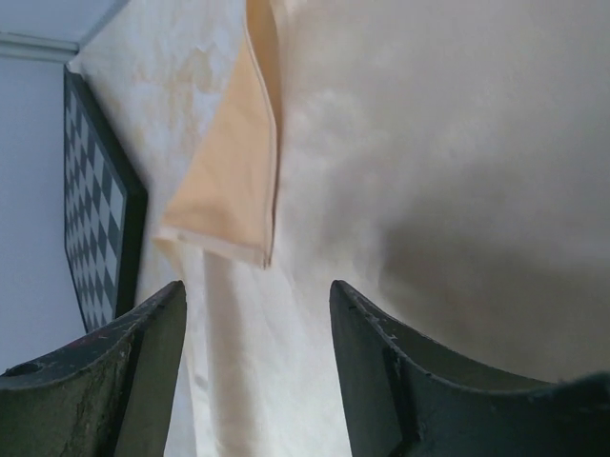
The spot at pixel (432, 195) sits 0.133 m from the camera.
The spot at pixel (41, 208) sits 0.644 m from the camera.
The spot at pixel (607, 328) sits 0.100 m from the camera.
The spot at pixel (166, 422) sits 0.114 m from the camera.
